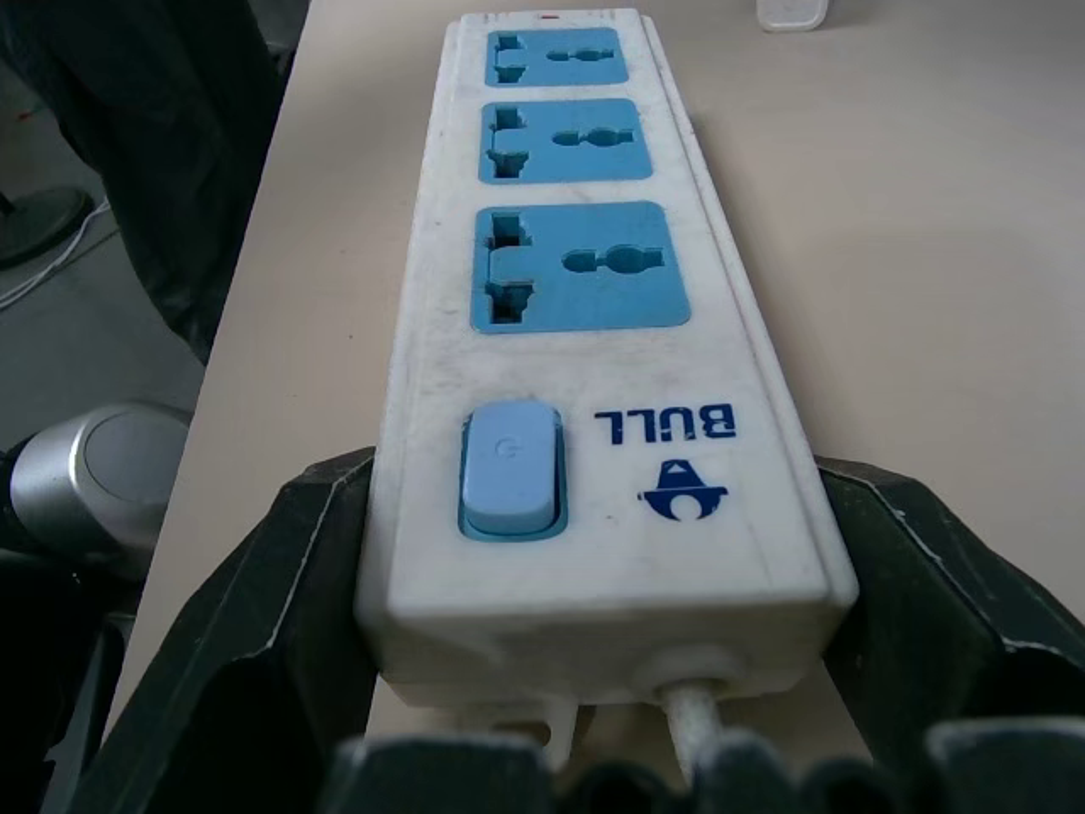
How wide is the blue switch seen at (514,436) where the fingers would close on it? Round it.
approx. 1 centimeter
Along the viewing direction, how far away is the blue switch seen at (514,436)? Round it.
approx. 8 centimeters
